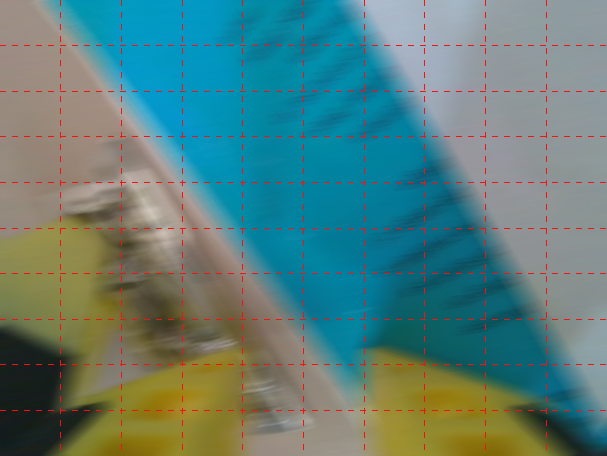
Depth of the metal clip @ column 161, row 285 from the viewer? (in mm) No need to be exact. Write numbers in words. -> One hundred eleven millimetres.
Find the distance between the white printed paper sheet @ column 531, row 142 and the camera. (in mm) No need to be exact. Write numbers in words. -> Sixty-one millimetres.
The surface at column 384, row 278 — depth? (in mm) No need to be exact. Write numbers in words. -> Eighty-one millimetres.
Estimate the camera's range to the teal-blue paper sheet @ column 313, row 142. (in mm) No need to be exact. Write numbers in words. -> Seventy-six millimetres.
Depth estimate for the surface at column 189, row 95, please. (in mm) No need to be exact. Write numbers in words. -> Eighty-four millimetres.
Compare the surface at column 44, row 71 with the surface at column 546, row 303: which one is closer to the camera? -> The surface at column 546, row 303.
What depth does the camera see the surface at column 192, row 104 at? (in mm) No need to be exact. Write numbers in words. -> Eighty-five millimetres.
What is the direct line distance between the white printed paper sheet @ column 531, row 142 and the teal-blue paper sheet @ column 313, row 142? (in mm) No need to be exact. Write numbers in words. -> Thirty-nine millimetres.
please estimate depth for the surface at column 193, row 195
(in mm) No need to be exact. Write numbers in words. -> Ninety-six millimetres.
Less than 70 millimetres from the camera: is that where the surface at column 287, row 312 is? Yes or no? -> No.
